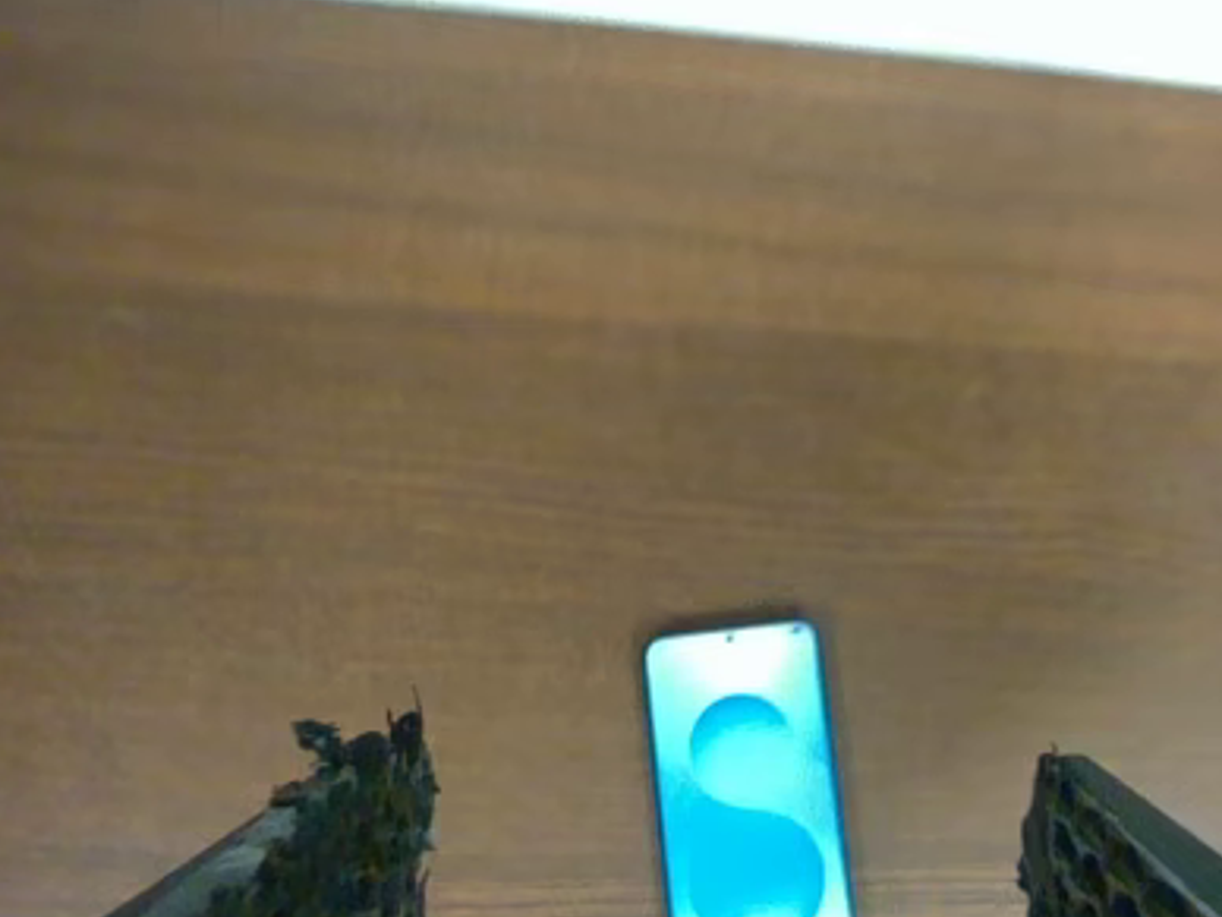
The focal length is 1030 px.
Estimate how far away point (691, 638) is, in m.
0.43
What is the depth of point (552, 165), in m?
0.47
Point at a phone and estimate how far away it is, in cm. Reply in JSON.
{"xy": [748, 783], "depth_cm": 42.2}
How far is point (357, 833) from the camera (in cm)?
8.2
